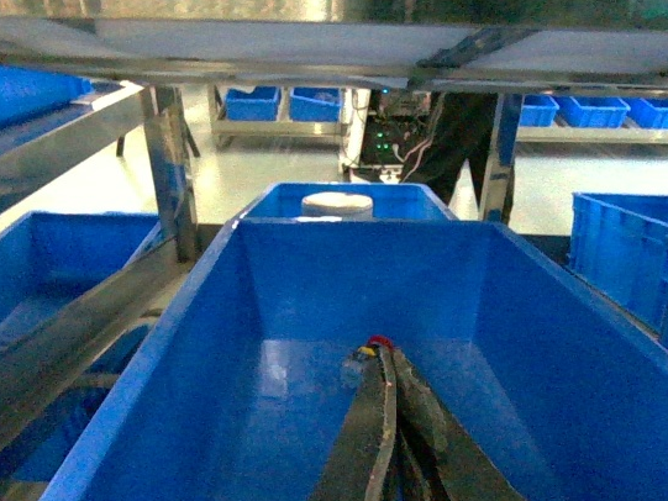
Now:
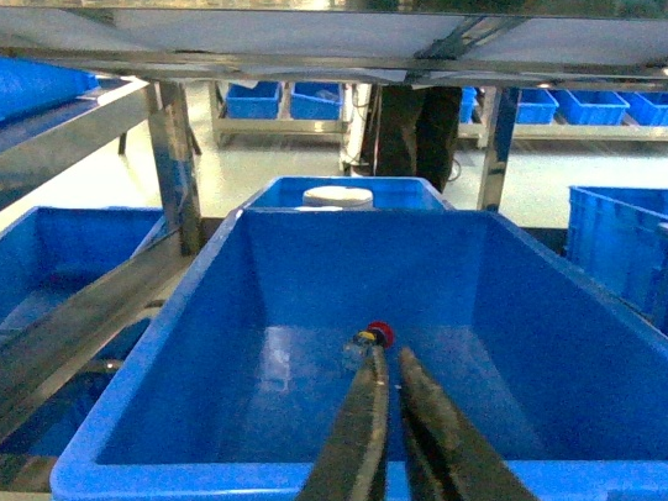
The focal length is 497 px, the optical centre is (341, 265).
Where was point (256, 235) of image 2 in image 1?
[252, 246]
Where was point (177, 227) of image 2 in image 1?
[173, 234]
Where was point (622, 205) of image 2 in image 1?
[628, 213]
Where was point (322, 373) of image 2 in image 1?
[321, 390]
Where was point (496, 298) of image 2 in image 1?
[501, 312]
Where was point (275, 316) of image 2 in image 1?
[273, 329]
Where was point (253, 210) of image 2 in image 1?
[250, 220]
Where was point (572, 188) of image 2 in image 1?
[575, 195]
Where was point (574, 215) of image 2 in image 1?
[578, 222]
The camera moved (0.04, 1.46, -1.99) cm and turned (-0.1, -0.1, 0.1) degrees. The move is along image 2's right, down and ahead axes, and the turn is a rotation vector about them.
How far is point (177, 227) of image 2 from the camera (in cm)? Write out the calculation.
In image 1: (173, 234)
Lens distortion: small
Without the rotation = (173, 234) rotated by (0.1, 0.1, -0.1) degrees = (174, 233)
Shift in y = 233 − 227 = 6 px, too small to triangulate
Depth ≈ 111.3 cm
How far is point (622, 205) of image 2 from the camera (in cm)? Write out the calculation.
In image 1: (628, 213)
Lens distortion: small
Without the rotation = (628, 213) rotated by (0.1, 0.1, -0.1) degrees = (629, 212)
Shift in x = 629 − 622 = 7 px, too small to triangulate
Depth ≈ 87.1 cm
